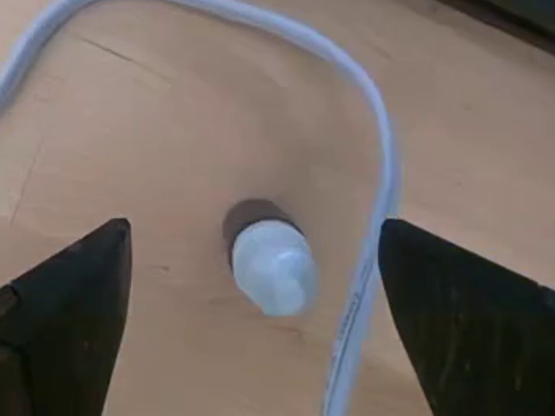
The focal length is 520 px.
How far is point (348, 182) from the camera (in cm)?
13.9
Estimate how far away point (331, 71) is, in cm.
13.6
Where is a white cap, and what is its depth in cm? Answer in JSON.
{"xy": [274, 261], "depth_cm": 11.5}
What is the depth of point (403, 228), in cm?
10.5
